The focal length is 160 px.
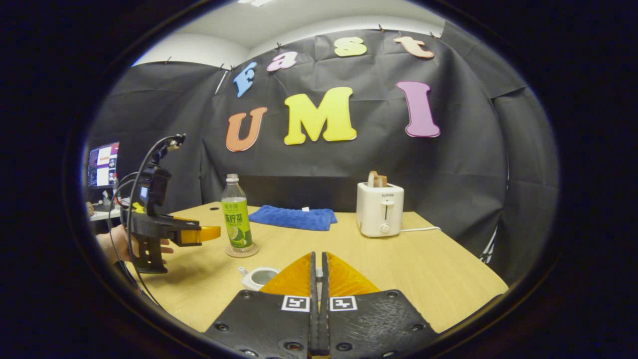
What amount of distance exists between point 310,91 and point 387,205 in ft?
2.394

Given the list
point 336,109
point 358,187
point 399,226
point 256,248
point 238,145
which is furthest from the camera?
point 238,145

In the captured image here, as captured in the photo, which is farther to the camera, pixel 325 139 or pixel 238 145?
pixel 238 145

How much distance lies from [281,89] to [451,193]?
107.3 centimetres

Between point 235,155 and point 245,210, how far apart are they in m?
0.692

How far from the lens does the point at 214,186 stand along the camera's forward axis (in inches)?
36.61

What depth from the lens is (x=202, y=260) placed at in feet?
0.813

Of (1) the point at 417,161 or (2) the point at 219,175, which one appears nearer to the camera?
(1) the point at 417,161

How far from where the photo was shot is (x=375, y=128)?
603 millimetres

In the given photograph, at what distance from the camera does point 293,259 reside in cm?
31.9

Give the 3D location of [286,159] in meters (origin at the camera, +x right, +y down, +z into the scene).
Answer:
(-0.172, -0.133, 0.756)

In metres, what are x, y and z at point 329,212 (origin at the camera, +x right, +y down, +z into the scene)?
(0.036, 0.144, 0.677)

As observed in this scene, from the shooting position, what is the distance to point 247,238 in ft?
1.072

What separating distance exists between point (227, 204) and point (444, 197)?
2.486 feet

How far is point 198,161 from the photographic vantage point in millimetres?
919

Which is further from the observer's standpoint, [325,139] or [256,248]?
[325,139]

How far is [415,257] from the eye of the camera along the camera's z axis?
28.1 centimetres

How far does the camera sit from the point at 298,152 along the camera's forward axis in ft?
2.422

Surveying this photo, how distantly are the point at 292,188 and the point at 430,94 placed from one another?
825 mm

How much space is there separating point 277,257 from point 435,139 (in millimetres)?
715

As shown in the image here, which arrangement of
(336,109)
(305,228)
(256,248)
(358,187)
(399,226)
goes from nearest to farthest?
(256,248) < (399,226) < (305,228) < (358,187) < (336,109)

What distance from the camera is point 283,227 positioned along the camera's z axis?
20.88 inches

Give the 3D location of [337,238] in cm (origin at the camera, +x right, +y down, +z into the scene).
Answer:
(4.9, 18.4, 44.4)
